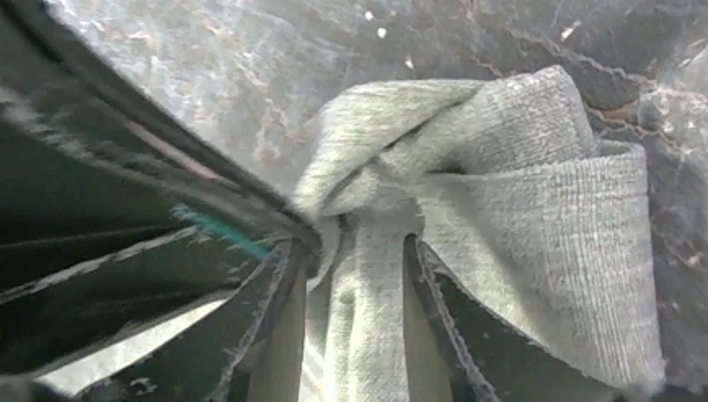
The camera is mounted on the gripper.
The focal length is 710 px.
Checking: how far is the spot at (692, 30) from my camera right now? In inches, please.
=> 5.7
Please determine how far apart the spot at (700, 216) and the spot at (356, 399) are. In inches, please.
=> 3.6
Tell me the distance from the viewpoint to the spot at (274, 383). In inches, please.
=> 3.8
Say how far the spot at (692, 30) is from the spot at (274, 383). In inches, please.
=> 4.5
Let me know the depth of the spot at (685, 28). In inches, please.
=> 5.8
